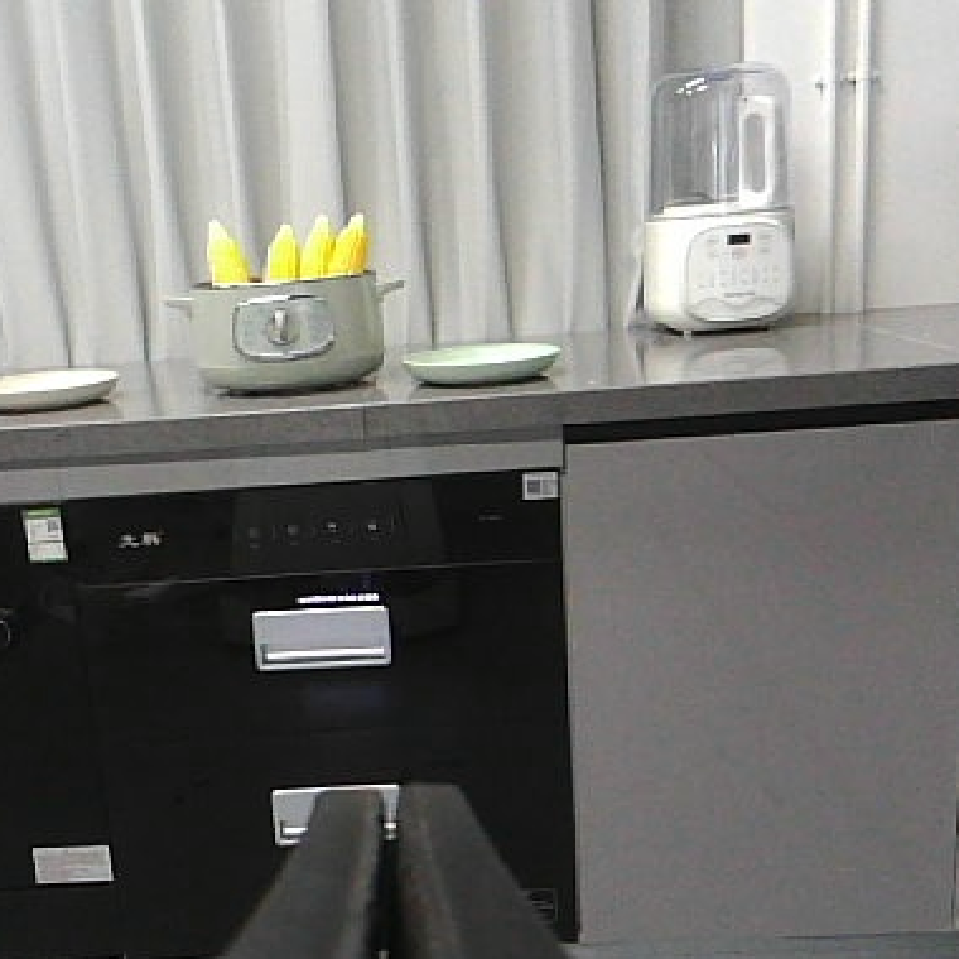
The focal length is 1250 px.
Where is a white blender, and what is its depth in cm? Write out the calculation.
Pixel: (720, 228)
Edge pixels: (719, 69), (719, 326)
Apparent size = 326 - 69 = 257 px
Real size: about 36.5 cm
Distance from the camera = focal length * real size / apparent size = 1250 * 36.5 / 257 = 177.5 cm
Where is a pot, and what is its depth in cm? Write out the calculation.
Pixel: (266, 334)
Edge pixels: (283, 282), (291, 391)
Apparent size = sqrt((291 - 283)^2 + (391 - 282)^2) = 109 px
Real size: about 12.7 cm
Distance from the camera = focal length * real size / apparent size = 1250 * 12.7 / 109 = 145.6 cm
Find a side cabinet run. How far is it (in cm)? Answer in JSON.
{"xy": [770, 581], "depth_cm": 146.2}
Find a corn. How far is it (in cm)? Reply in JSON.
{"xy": [281, 253], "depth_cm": 165.8}
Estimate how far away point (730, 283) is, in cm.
176.8
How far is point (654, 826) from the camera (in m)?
1.56
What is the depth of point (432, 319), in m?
2.02
